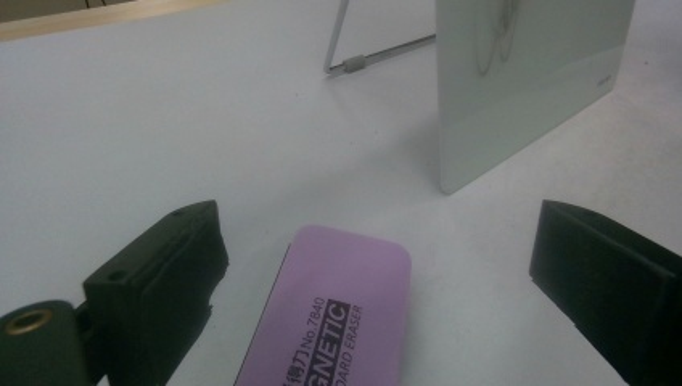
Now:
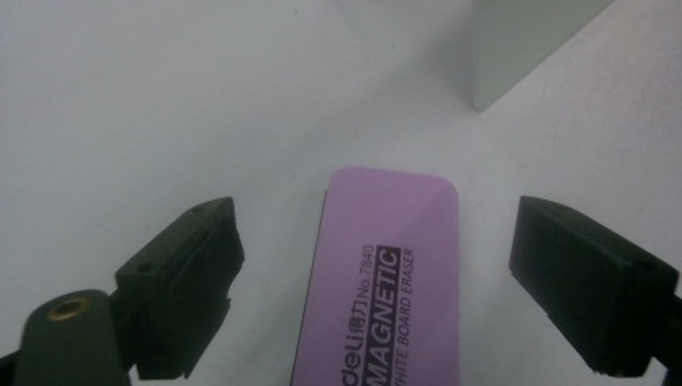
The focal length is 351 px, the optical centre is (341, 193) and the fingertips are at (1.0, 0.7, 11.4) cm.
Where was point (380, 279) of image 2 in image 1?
[326, 331]
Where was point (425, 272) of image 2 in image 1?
[370, 330]
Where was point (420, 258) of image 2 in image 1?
[367, 315]
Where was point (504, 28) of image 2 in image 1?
[467, 125]
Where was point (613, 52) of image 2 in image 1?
[569, 158]
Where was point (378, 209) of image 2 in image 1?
[335, 266]
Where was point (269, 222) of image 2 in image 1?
[235, 272]
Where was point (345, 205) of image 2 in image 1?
[304, 257]
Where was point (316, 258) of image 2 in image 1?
[268, 303]
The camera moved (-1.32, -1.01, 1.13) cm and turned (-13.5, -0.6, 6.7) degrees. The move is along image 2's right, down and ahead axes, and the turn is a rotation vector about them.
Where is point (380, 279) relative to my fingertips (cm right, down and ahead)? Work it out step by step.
Same point in image 1: (326, 331)
Lens distortion: small
Without the rotation = (326, 331) rotated by (13.5, 0.6, -6.7) degrees = (341, 243)
Disparity in x = 341 - 380 = -39 px
Pixels from centre = 341 - 341 = 0 px
Depth = (focal length × move right - pixels from centre × move ahead) / disparity = (351 × (-1.32) - 0 × 1.13) / (-39) = (-463.32 - 0) / (-39) = -463.32 / (-39) = 11.9 cm
Right of the camera = (x - centre x) × depth / focal length = (380 - 341) × 11.9 / 351 = 1.3 cm
Down from the camera = (y - centre y) × depth / focal length = (279 - 193) × 11.9 / 351 = 2.9 cm
Offset = (right, down, depth) - fingertips = (1.3, 2.9, 11.9) - (1.0, 0.7, 11.4) = (0.3, 2.2, 0.5) cm
Is that point where the fingertips would close? no
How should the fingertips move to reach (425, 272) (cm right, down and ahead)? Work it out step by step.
Same point in image 1: (370, 330)
Lens distortion: small
Without the rotation = (370, 330) rotated by (13.5, 0.6, -6.7) degrees = (382, 237)
Disparity in x = 382 - 425 = -43 px
Pixels from centre = 382 - 341 = 41 px
Depth = (focal length × move right - pixels from centre × move ahead) / disparity = (351 × (-1.32) - 41 × 1.13) / (-43) = (-463.32 - 46.33) / (-43) = -509.65 / (-43) = 11.9 cm
Right of the camera = (x - centre x) × depth / focal length = (425 - 341) × 11.9 / 351 = 2.8 cm
Down from the camera = (y - centre y) × depth / focal length = (272 - 193) × 11.9 / 351 = 2.7 cm
Offset = (right, down, depth) - fingertips = (2.8, 2.7, 11.9) - (1.0, 0.7, 11.4) = (1.8, 2.0, 0.5) cm
Is that point where the fingertips would close? no
